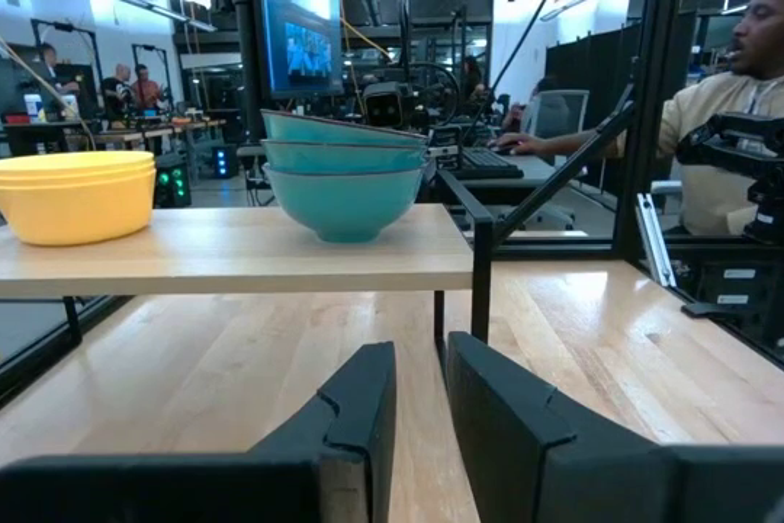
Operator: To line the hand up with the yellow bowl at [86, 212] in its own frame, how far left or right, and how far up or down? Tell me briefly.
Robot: Go 0.223 m left and 0.025 m down.
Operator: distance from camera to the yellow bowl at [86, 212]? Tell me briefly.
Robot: The yellow bowl at [86, 212] sits about 0.345 m away.
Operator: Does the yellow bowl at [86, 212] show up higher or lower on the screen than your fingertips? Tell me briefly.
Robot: In the frame, the yellow bowl at [86, 212] appears higher than the fingertips.
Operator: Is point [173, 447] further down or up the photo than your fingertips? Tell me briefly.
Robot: Point [173, 447] is further down in the photo.
